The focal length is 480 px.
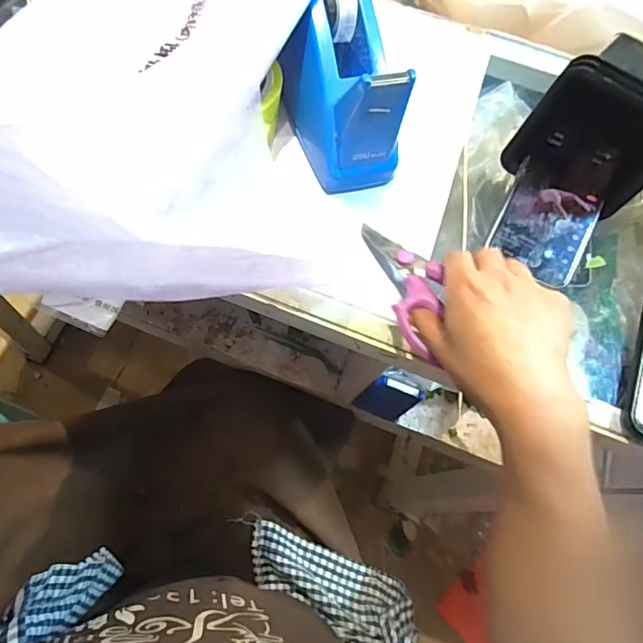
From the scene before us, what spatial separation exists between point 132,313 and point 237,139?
0.25 m

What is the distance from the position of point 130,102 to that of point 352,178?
0.20m

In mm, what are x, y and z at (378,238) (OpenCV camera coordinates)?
(43, -68, 410)

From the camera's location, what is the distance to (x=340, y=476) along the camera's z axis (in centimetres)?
106.7

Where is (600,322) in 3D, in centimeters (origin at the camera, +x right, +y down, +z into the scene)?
(26.2, 0.2, 50.4)

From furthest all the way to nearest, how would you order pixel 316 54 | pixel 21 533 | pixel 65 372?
pixel 65 372 > pixel 21 533 > pixel 316 54

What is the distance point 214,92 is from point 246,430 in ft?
1.07

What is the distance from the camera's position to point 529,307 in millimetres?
304

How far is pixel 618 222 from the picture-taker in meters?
0.55

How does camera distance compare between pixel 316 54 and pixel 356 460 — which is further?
pixel 356 460

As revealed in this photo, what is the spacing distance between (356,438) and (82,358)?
0.66 metres

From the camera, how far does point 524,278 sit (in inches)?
12.63

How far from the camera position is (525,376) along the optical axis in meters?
0.29

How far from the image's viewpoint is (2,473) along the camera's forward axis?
483 mm

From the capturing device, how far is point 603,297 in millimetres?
518

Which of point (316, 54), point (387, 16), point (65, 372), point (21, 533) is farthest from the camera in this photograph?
point (65, 372)

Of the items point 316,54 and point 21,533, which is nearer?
point 316,54

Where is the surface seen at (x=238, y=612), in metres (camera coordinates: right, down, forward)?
(-0.059, 0.198, 0.314)

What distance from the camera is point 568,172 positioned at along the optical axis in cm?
46.1

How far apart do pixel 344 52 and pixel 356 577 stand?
1.523ft

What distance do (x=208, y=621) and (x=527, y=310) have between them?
27.1cm

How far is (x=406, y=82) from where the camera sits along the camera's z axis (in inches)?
14.31
